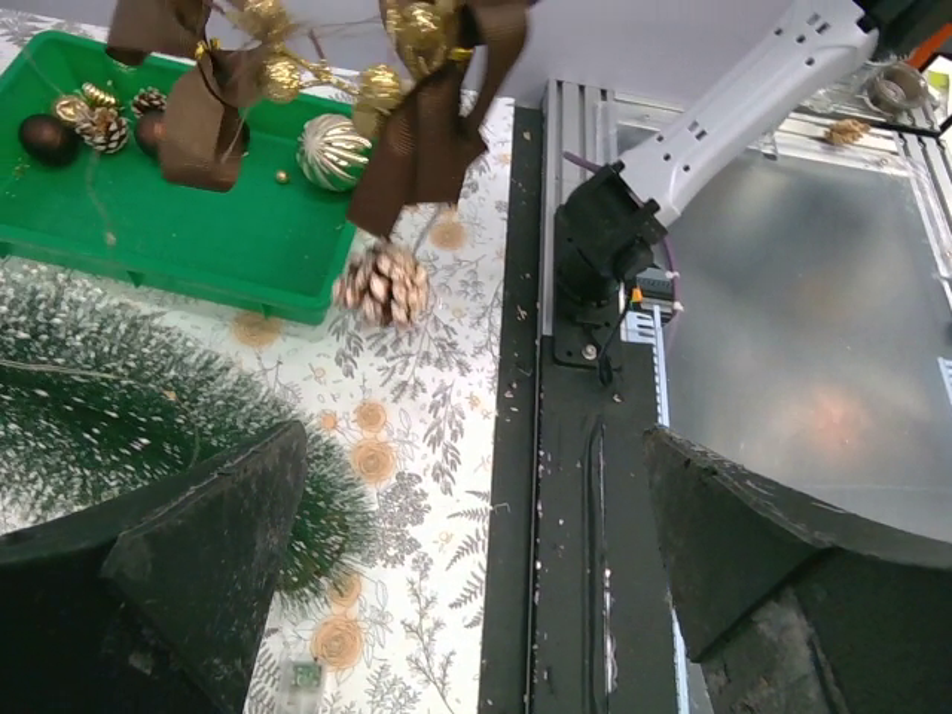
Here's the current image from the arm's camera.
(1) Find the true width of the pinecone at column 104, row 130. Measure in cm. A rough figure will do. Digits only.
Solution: 4
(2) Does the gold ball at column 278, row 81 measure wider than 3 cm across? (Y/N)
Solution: N
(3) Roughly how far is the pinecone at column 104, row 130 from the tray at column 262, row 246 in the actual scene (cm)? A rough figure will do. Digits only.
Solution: 20
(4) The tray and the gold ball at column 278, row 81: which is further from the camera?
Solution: tray
